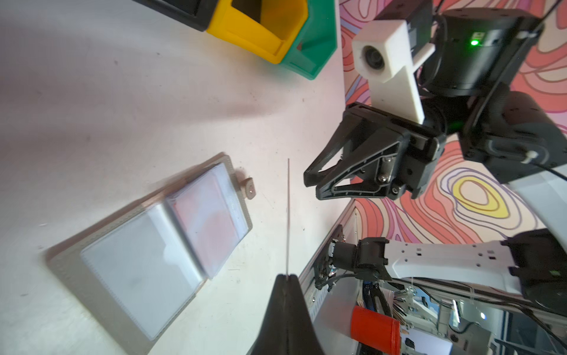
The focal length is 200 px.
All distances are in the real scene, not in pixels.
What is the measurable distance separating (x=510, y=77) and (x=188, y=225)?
325mm

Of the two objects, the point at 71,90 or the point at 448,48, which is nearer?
the point at 71,90

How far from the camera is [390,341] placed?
2.191 ft

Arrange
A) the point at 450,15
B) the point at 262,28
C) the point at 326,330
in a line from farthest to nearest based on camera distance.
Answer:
the point at 326,330
the point at 262,28
the point at 450,15

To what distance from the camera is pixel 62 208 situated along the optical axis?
0.126 meters

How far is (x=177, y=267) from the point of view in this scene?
0.183m

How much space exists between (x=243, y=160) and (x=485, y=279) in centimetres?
43.5

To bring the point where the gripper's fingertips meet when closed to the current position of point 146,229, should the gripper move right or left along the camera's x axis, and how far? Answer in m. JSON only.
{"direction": "left", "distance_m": 0.112}

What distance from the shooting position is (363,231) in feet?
2.636

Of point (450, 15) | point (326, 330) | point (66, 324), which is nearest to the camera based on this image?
point (66, 324)

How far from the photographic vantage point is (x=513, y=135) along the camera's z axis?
0.624ft

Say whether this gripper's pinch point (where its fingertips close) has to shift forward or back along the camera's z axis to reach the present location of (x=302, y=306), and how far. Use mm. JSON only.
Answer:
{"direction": "back", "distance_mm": 21}

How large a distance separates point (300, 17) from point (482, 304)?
36.50 inches

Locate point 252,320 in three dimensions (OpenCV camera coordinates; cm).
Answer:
(-4.7, 19.5, 28.3)

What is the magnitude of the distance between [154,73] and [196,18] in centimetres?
5.7

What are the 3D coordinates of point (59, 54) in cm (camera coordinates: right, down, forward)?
(-14.2, -7.1, 12.5)

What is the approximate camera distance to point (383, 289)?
0.872 meters

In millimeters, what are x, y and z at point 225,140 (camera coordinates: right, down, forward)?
(-71, -38, 237)

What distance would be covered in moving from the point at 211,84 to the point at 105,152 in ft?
0.393

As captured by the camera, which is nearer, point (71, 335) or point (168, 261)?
point (71, 335)

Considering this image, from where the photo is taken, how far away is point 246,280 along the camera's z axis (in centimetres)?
27.2

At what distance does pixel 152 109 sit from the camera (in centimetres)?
17.0

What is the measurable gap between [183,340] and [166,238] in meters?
0.103

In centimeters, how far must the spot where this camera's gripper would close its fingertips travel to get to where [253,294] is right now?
22.5

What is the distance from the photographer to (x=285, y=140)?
1.151ft

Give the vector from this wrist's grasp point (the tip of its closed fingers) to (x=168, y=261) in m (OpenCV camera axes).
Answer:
(-0.102, 0.021, 0.081)

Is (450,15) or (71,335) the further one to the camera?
(450,15)
